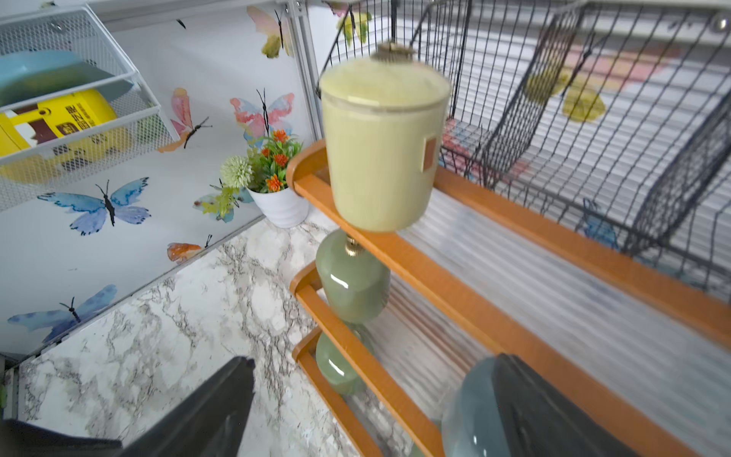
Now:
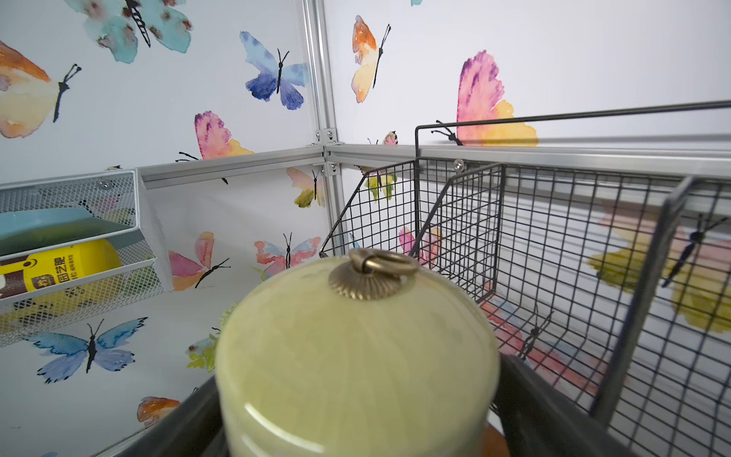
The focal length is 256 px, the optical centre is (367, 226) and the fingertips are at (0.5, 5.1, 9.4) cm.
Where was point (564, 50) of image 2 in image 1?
out of view
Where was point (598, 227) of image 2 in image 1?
[529, 49]
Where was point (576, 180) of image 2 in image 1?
[522, 6]
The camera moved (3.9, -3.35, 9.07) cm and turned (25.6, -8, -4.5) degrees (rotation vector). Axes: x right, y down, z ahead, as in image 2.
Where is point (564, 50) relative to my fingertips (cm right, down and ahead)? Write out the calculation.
Match in image 1: out of view, so can't triangulate
Depth by eye ≈ 20.6 cm
Right of the camera ≈ 15.9 cm
Down from the camera ≈ -13.3 cm
Offset = (right, down, depth) − fingertips = (15.9, -13.3, 20.6) − (0.5, 5.1, 9.4) = (15.4, -18.4, 11.2) cm
Between the fingers? no
